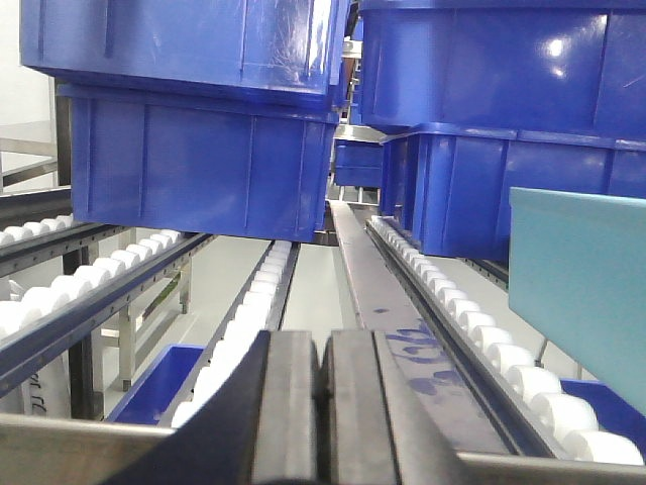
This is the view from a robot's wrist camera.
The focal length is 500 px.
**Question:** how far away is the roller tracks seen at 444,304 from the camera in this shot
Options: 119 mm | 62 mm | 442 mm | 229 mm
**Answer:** 442 mm

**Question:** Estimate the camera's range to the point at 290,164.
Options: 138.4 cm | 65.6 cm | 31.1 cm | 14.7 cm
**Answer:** 65.6 cm

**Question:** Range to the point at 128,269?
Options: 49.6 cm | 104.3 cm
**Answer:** 49.6 cm

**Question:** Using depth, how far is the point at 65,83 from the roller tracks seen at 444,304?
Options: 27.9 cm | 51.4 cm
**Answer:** 51.4 cm

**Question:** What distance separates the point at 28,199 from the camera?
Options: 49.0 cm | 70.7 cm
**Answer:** 70.7 cm

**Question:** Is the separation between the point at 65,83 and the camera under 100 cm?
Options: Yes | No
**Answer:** Yes

